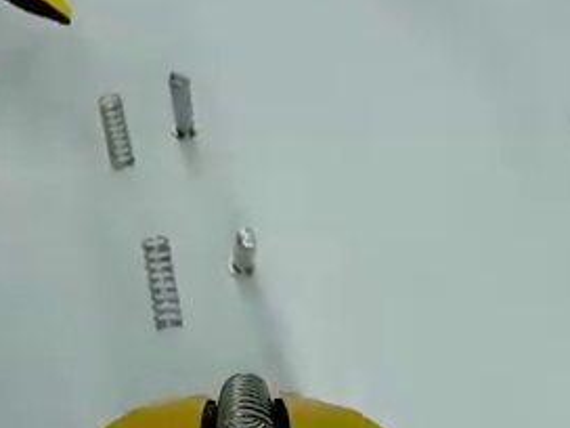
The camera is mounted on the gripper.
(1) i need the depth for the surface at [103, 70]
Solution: Maybe 29.7 cm.
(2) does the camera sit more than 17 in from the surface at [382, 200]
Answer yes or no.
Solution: no
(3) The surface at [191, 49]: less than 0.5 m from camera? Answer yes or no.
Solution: yes
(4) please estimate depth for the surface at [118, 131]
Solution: 27.3 cm or so.
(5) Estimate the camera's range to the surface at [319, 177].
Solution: Somewhere near 28.9 cm.
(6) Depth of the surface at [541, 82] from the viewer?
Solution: Depth: 36.3 cm.
